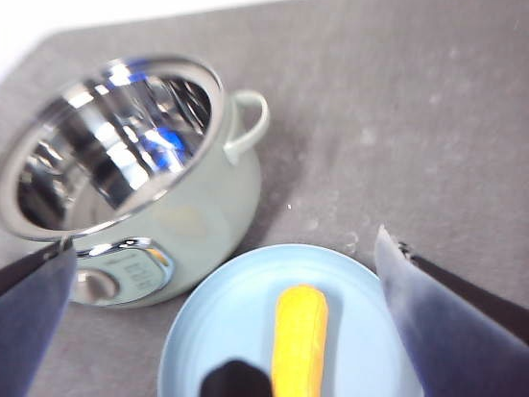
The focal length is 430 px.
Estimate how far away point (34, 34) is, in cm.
100.8
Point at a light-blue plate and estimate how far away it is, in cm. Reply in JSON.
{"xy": [225, 322], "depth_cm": 38.1}
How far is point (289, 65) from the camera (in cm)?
62.4
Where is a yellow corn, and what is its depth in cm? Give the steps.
Position in the image: (301, 317)
Edge pixels: (274, 339), (324, 343)
Size in the image = sqrt((324 - 274)^2 + (343 - 339)^2) = 50 px
Real size ≈ 3.7 cm
Depth = focal length * real size / size in the image = 430 * 3.7 / 50 = 31.8 cm
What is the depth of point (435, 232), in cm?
38.2
